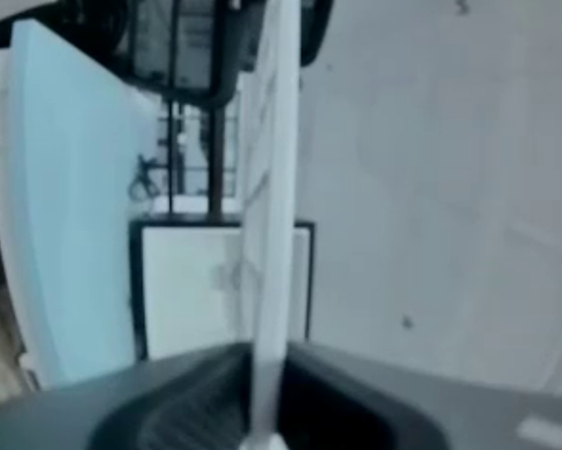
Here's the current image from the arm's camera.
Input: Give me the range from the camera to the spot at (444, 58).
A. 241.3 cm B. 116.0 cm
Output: A
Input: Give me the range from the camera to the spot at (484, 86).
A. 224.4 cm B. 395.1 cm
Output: A
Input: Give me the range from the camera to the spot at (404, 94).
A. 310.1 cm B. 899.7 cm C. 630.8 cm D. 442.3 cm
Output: A
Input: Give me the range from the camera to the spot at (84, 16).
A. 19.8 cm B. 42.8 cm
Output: B
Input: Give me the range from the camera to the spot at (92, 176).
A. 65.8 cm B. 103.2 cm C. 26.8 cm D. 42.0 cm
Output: D
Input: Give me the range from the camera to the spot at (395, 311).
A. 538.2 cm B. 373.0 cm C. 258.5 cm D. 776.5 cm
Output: B
